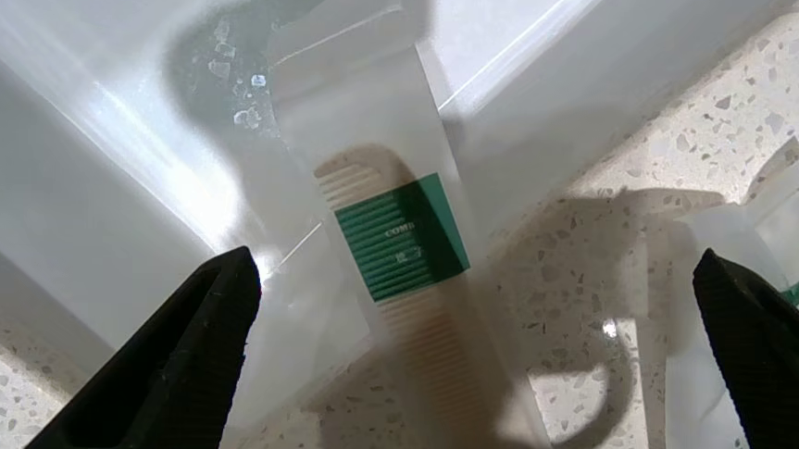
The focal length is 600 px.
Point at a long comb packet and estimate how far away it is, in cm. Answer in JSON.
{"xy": [410, 277], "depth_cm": 16.6}
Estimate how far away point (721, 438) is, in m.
0.176
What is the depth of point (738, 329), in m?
0.105
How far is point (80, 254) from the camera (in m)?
0.210
